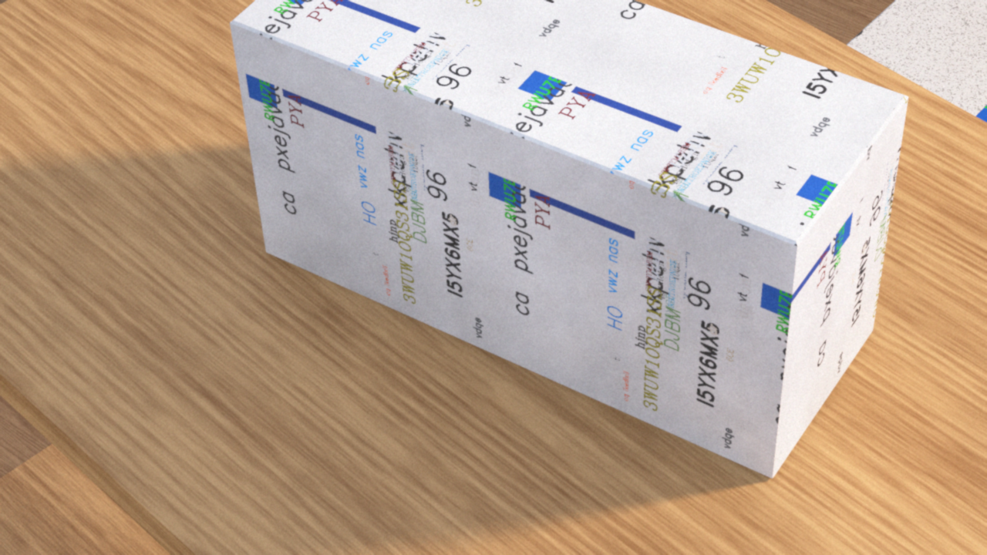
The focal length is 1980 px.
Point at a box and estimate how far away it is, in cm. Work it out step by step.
Position in the image: (584, 196)
Edge pixels: (238, 75), (877, 300)
Span in pixels = √((877 − 238)² + (300 − 75)²) = 677 px
True span ≈ 19.6 cm
Depth = focal length × true span / span in pixels = 1980 × 19.6 / 677 = 57.3 cm
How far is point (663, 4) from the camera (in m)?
0.710
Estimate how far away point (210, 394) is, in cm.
58.5
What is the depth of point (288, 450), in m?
0.569
